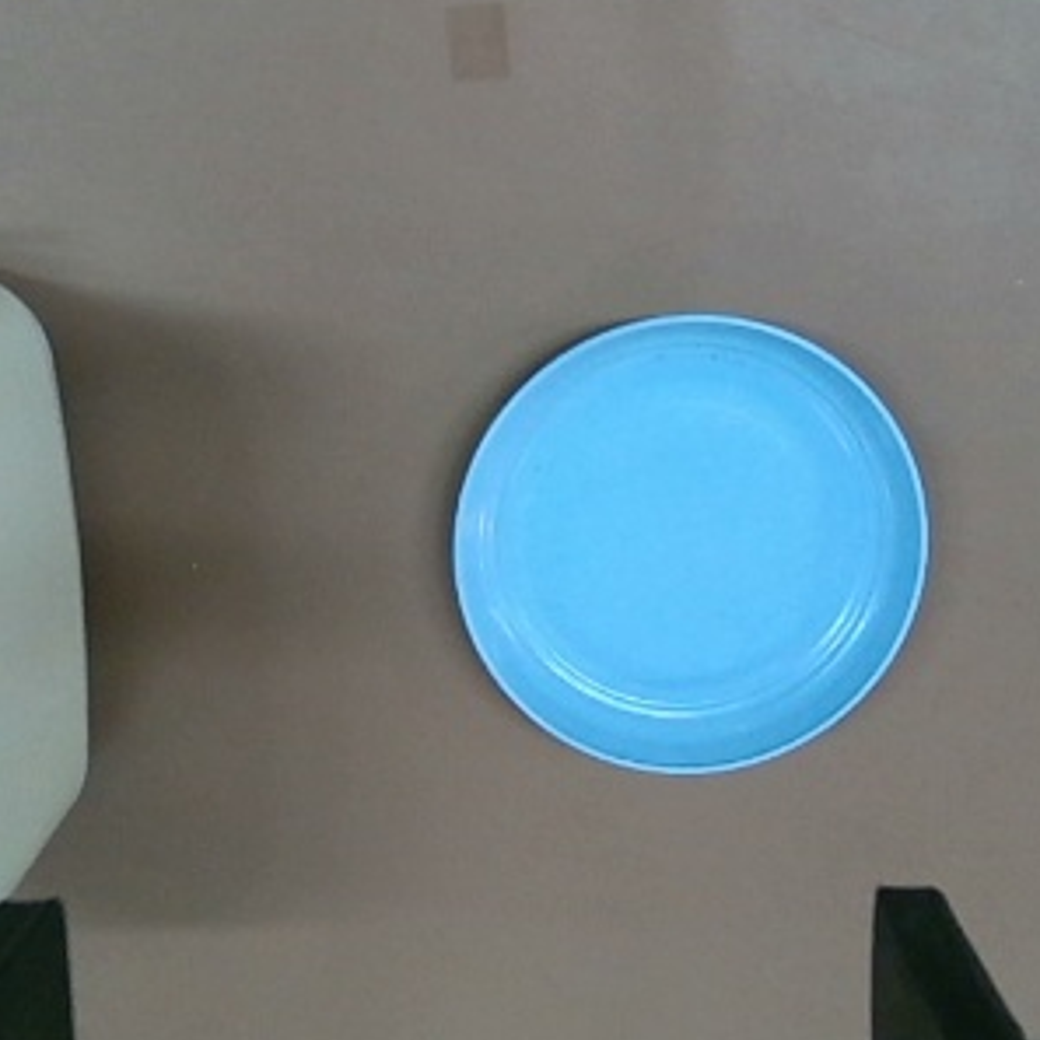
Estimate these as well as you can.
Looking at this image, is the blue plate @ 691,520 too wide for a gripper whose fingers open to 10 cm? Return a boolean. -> True
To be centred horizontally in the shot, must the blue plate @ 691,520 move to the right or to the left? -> Left
